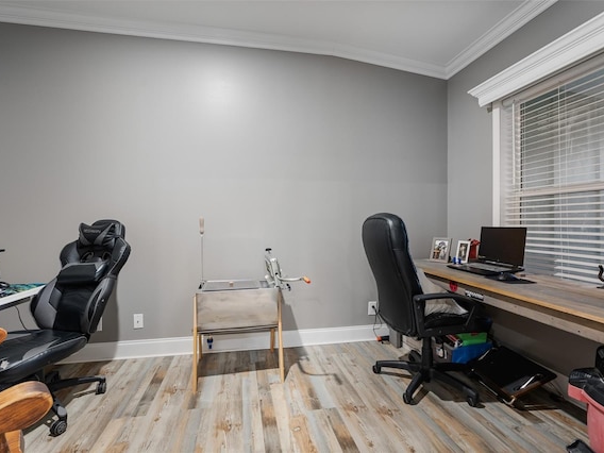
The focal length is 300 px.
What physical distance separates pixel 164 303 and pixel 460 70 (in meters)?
3.49

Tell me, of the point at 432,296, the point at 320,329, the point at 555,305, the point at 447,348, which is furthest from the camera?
the point at 320,329

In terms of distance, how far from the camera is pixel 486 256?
7.71ft

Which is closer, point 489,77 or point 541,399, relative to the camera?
point 541,399

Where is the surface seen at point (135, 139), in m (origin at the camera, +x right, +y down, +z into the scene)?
(-1.39, -0.72, 2.50)

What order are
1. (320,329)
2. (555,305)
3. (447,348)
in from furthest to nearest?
(320,329), (447,348), (555,305)

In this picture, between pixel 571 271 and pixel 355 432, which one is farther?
pixel 571 271

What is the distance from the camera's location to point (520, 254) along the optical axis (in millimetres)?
2033

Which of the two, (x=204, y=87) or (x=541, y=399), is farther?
(x=204, y=87)

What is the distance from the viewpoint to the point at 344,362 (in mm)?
2456

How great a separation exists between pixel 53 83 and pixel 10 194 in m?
0.94

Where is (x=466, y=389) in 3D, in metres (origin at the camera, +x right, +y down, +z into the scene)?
(1.00, 1.00, 1.86)

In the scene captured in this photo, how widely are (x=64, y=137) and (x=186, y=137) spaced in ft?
3.09

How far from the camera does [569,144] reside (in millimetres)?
2077

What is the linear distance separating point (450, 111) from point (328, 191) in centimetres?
155

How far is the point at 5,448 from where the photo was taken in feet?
1.80

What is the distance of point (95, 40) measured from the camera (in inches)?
96.3

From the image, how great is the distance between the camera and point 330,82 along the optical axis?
9.30 feet

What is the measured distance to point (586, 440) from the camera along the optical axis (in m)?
1.59

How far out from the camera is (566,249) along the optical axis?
6.89 ft

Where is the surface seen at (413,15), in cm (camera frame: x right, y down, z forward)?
(87, -165, 237)

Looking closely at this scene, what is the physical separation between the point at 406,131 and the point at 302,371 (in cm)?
241

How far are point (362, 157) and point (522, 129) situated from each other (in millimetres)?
1285
